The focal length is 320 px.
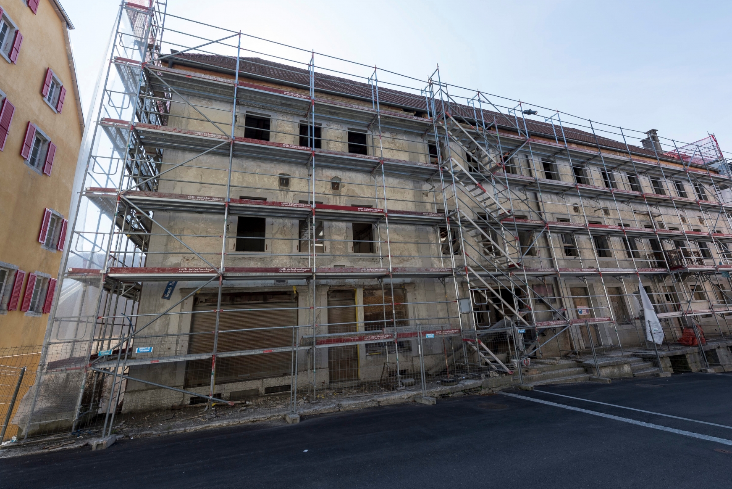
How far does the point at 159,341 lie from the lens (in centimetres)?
967

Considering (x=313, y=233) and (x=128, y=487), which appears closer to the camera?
(x=128, y=487)

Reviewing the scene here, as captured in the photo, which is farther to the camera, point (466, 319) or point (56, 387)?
point (466, 319)

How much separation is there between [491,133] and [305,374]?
12.5 meters

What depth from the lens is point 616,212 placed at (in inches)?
689

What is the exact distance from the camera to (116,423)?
821cm

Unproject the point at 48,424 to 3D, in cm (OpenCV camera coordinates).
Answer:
(-677, 382, 723)

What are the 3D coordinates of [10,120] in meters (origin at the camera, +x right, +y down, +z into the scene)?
(-12.56, -4.44, 11.59)

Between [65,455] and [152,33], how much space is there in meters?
12.8

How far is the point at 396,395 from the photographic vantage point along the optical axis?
9205 millimetres

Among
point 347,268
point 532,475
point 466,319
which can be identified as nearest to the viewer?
point 532,475

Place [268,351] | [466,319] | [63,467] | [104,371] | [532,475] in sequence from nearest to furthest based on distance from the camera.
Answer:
1. [532,475]
2. [63,467]
3. [104,371]
4. [268,351]
5. [466,319]

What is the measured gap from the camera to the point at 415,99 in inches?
709

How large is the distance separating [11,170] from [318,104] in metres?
11.3

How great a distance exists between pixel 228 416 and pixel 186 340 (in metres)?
2.96

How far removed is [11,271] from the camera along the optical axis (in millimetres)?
11998

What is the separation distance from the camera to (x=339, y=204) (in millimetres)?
12081

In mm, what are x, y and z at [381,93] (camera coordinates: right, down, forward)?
(882, -8019, 16660)

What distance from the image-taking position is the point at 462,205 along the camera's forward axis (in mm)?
13804

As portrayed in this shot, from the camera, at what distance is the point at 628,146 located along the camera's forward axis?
22.4 meters

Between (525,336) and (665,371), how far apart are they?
534 centimetres

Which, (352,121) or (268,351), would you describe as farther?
(352,121)

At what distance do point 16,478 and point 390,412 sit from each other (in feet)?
21.9
